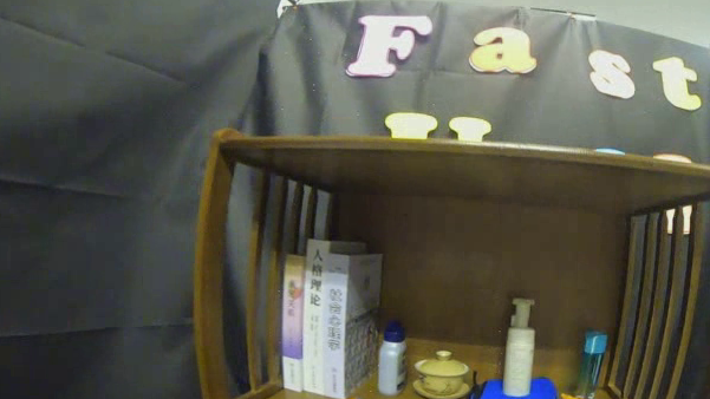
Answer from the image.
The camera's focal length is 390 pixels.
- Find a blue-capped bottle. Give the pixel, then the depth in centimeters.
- column 592, row 362, 45.7 cm
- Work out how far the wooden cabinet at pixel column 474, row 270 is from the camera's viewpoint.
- 63.8 cm.
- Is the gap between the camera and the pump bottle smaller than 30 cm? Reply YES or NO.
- NO.
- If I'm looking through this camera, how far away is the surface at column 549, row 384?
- 50.7 cm.
